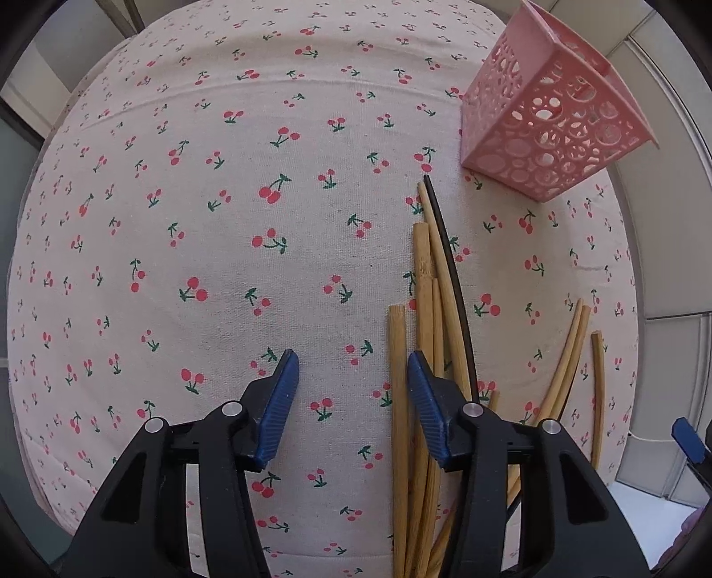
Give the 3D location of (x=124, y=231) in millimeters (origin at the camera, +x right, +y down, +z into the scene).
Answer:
(-137, -35, 118)

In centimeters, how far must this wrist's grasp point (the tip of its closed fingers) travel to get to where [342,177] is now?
9.4

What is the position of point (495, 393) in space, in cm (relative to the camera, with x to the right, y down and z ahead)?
(7.6, 5.6, 12.8)

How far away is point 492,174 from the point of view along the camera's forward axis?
14.0cm

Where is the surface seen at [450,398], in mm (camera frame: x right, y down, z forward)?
(33, 38, 87)

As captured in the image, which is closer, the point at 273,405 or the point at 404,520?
the point at 273,405

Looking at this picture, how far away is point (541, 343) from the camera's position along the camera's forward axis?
0.444 ft

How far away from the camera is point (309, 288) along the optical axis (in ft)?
0.41

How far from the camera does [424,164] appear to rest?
5.56 inches

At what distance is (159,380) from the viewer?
110 mm

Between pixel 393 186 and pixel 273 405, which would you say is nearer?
pixel 273 405

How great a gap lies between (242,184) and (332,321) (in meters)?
0.09

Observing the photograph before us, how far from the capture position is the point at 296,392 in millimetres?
119

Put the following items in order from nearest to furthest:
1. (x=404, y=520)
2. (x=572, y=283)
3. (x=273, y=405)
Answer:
(x=273, y=405) → (x=404, y=520) → (x=572, y=283)

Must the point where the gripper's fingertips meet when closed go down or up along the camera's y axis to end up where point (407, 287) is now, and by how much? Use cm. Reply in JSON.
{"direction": "up", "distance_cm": 3.6}

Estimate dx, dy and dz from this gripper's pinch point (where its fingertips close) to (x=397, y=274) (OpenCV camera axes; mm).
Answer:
(20, -42, 0)

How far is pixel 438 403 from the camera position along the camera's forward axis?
3.33 inches

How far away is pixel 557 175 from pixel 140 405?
272 mm

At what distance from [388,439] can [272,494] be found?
2.73 inches

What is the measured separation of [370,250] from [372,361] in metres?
0.05

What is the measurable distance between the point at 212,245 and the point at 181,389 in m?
0.07

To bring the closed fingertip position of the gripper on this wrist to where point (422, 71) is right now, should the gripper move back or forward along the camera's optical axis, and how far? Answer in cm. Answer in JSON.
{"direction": "forward", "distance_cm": 2.2}

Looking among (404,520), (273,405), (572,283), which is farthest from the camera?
(572,283)

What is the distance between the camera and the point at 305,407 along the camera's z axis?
11.8 cm

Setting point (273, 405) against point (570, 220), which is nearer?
point (273, 405)

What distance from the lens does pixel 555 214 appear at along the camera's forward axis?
14.9 cm

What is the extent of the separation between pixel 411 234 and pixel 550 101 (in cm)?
9.9
